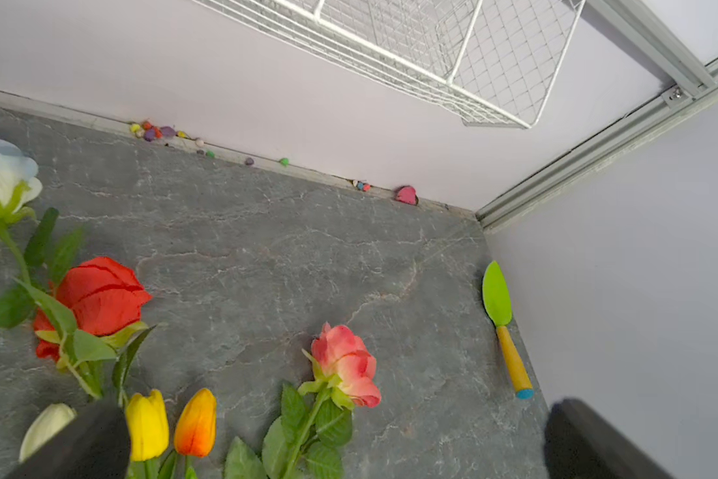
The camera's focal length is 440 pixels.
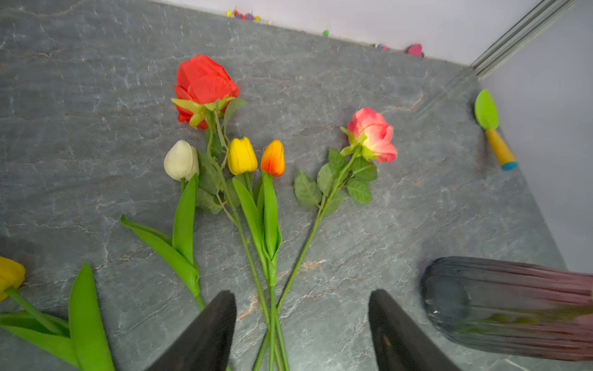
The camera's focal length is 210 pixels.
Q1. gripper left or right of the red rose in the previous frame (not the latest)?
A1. right

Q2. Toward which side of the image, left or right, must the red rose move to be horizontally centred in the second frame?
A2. right

